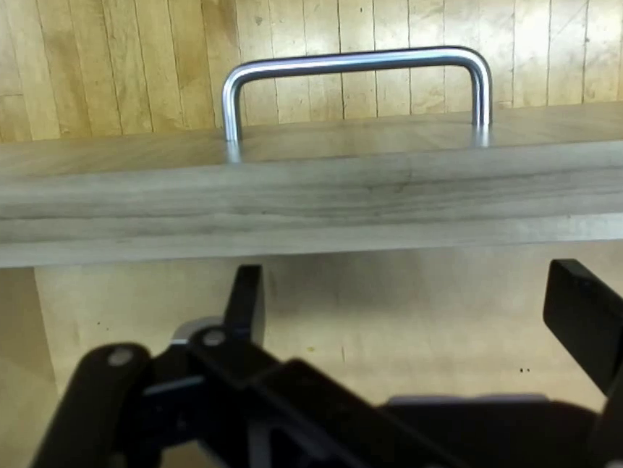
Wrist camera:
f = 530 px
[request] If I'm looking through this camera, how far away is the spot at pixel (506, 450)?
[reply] Looks like 8.7 cm.
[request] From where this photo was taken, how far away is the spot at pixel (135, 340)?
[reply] Estimated at 28.3 cm.
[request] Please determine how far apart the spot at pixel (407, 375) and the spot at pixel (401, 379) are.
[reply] I'd say 0.4 cm.
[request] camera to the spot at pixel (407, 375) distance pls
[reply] Depth: 27.7 cm.
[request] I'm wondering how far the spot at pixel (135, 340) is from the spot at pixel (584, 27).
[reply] About 88.7 cm apart.
